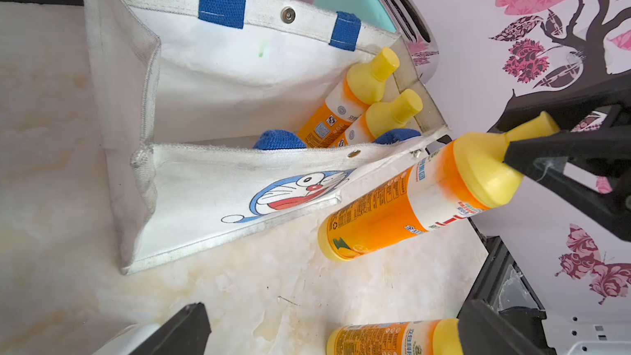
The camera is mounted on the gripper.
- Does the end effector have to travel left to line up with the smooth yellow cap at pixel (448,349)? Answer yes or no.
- No
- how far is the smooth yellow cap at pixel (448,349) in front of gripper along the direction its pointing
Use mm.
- 84 mm from the fingertips.
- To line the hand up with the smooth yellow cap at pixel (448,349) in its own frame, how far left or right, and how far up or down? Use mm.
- It's 102 mm right and 156 mm down.
